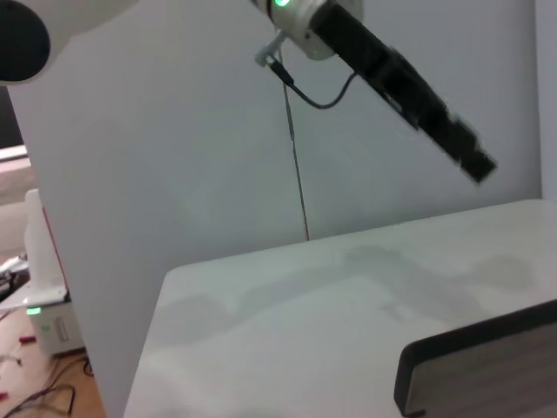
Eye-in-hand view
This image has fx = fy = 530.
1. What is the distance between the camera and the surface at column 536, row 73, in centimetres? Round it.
Depth: 78 centimetres.
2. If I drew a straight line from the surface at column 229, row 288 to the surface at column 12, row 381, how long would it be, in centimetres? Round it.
Estimated: 164 centimetres.
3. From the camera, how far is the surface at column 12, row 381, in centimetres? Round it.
About 195 centimetres from the camera.
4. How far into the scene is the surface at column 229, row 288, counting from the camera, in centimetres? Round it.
I'd estimate 69 centimetres.
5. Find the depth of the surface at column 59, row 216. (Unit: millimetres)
Close to 793 millimetres.
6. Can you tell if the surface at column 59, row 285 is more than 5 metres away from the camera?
No
